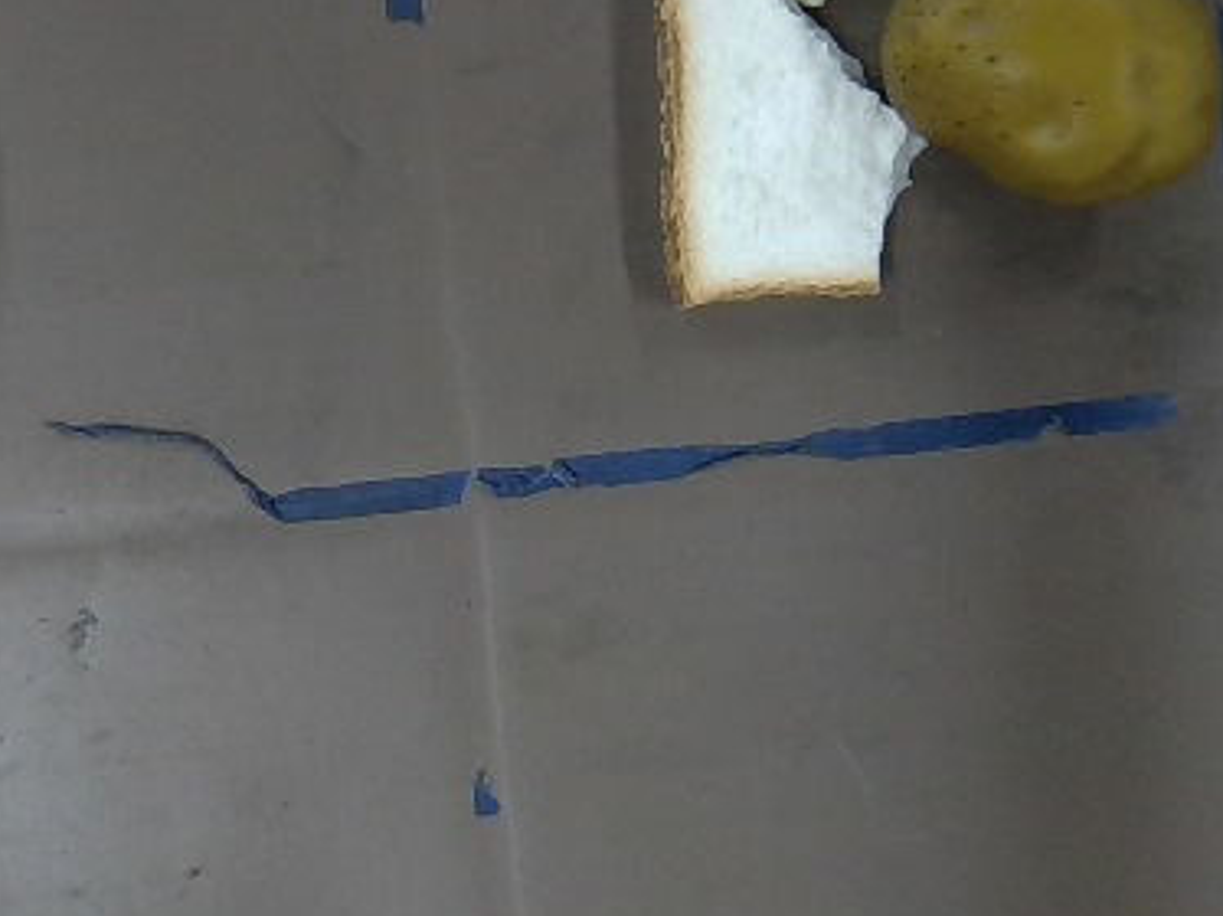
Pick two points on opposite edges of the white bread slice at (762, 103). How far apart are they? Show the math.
Real size ≈ 6.1 cm
Edges: (663, 107), (882, 99)
Size in pixels = √((882 − 663)² + (107 − 99)²) = 219 px
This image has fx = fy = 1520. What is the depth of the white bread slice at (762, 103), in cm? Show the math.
Depth = focal length × real size / size in pixels = 1520 × 6.1 / 219 = 42.3 cm
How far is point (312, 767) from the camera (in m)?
0.464
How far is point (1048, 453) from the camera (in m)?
0.452
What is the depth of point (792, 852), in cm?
46.8
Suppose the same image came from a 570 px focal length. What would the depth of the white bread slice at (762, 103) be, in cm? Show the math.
Depth = focal length × real size / size in pixels = 570 × 6.1 / 219 = 15.9 cm
